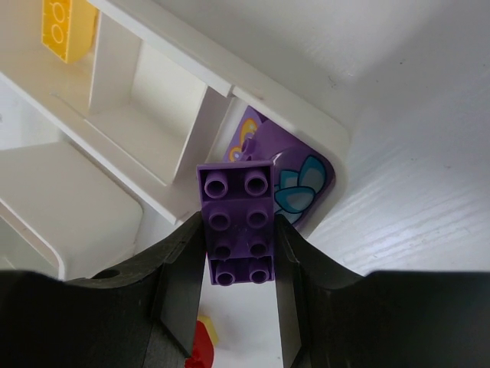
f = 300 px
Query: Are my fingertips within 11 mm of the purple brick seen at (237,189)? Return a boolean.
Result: false
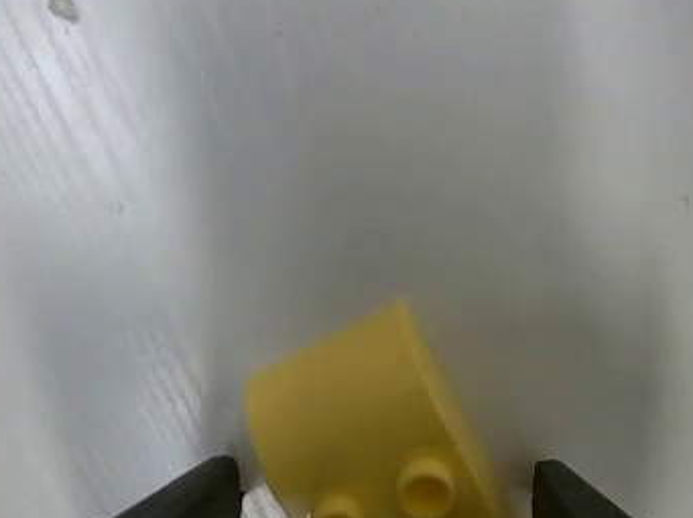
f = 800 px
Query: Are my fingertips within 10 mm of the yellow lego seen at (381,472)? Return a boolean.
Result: false
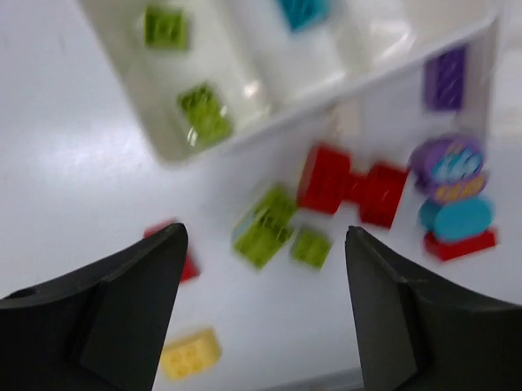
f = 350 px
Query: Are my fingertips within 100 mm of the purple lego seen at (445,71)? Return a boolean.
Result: false
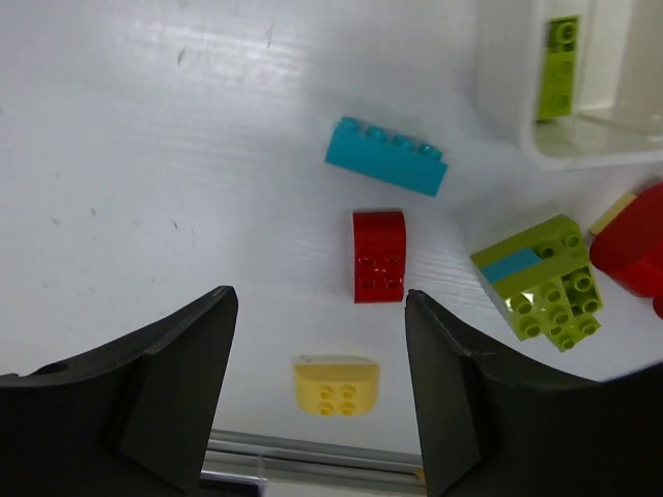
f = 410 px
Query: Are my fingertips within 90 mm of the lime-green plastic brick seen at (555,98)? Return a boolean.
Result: false
